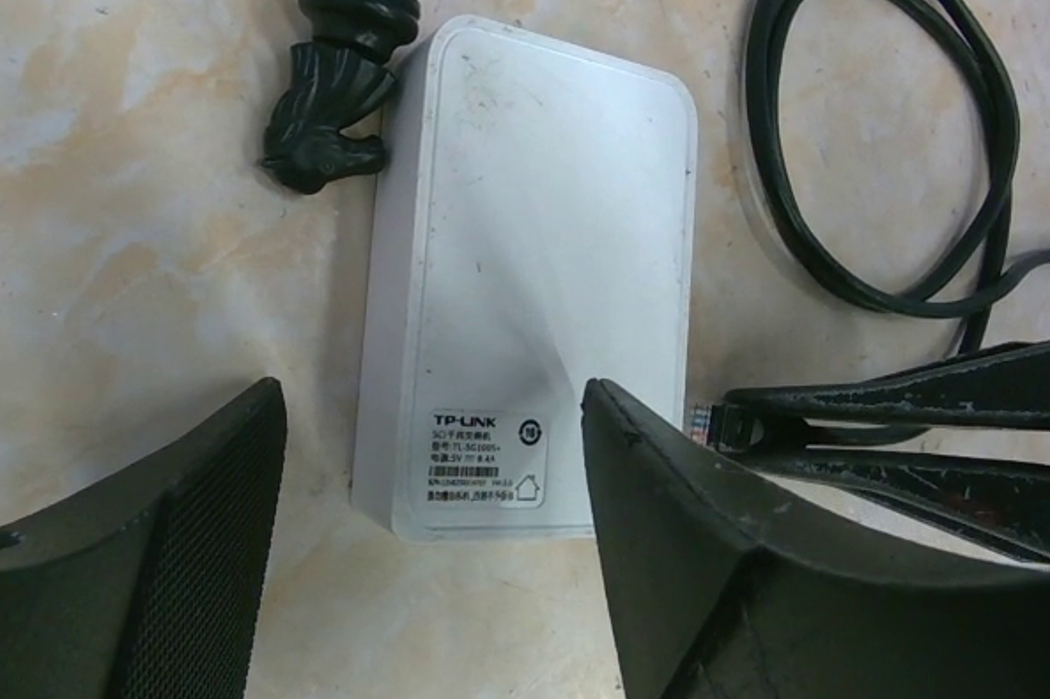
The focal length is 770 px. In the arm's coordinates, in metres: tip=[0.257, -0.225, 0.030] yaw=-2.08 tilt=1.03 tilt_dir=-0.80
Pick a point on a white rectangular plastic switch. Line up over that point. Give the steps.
White rectangular plastic switch: at (533, 202)
Spot straight below the gripper: (433, 400)
Gap right in the picture ~ 0.019 m
Gap up in the picture ~ 0.039 m
Picture right, in the arm's axes = (cos(yaw), sin(yaw)) = (cos(-2.08), sin(-2.08)) = (-0.487, -0.873)
Picture up, in the arm's axes = (-sin(yaw), cos(yaw)) = (0.873, -0.487)
Move = gap right * picture right + gap up * picture up = 0.019 * (-0.487, -0.873) + 0.039 * (0.873, -0.487) = (0.025, -0.036) m
Goal = tip + move = (0.257, -0.225) + (0.025, -0.036) = (0.282, -0.261) m
Length of the move = sqrt(0.025**2 + (-0.036)**2) = 0.044 m
Already lined up (within 0.02 m)? 0.044 >= 0.02, so no
